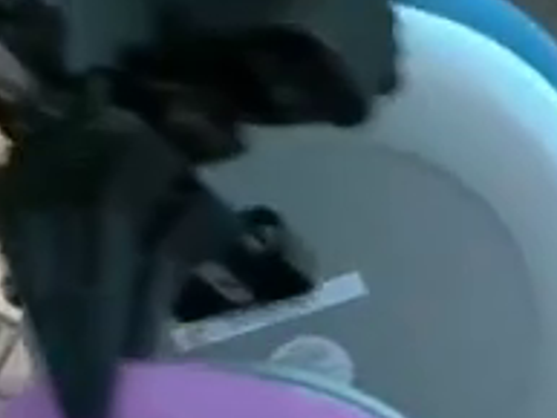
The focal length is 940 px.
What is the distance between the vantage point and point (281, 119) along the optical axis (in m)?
0.29

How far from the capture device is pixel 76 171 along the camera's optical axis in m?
0.25

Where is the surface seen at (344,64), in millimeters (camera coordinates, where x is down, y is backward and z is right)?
(-39, -270, 16)

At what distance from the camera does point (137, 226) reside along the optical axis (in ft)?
0.84

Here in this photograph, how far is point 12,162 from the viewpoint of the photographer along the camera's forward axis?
256 millimetres

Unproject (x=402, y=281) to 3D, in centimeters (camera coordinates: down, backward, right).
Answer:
(3.2, -41.3, 5.0)

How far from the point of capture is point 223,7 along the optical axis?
271 mm

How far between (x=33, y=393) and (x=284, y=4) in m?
0.13

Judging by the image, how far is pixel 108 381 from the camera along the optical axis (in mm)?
239

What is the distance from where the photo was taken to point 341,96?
0.28 m

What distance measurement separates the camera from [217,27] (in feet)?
0.88

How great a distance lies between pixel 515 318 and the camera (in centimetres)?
41.8

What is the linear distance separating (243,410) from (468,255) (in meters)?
0.20

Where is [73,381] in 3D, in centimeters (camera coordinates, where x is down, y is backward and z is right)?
(4.5, -23.8, -5.4)
